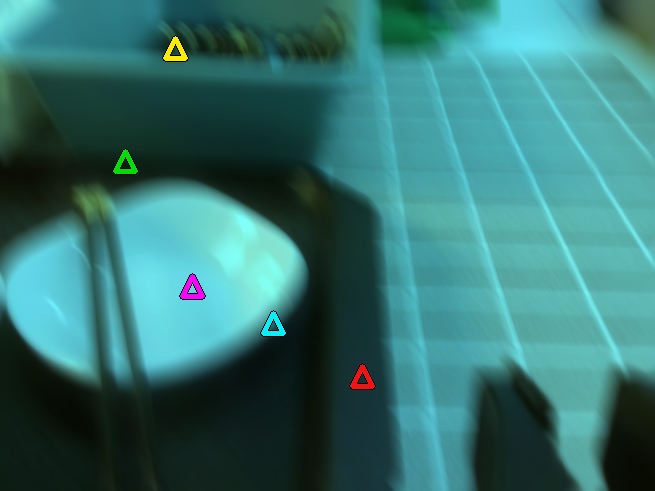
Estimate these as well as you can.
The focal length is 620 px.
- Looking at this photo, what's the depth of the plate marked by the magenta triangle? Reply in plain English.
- About 30.8 cm from the camera.
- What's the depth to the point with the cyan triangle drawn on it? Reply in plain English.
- About 29.5 cm.
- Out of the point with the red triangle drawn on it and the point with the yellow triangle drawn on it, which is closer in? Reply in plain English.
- the point with the red triangle drawn on it
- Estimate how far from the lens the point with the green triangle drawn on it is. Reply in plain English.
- 40.4 cm or so.
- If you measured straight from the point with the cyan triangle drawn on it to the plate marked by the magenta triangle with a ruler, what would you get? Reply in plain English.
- About 4.6 cm, straight-line.
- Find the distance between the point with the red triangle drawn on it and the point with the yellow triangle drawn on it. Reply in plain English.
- Around 38.0 cm.
